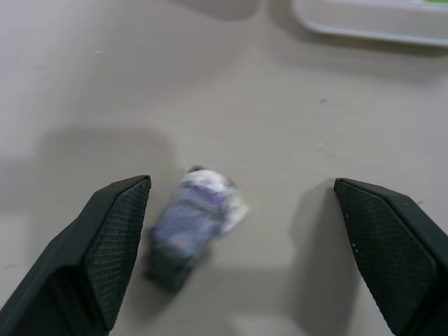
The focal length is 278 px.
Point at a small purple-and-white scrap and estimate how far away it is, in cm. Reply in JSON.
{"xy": [190, 225], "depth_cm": 8.8}
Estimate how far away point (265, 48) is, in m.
0.12
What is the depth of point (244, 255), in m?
0.10
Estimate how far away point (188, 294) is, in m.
0.09
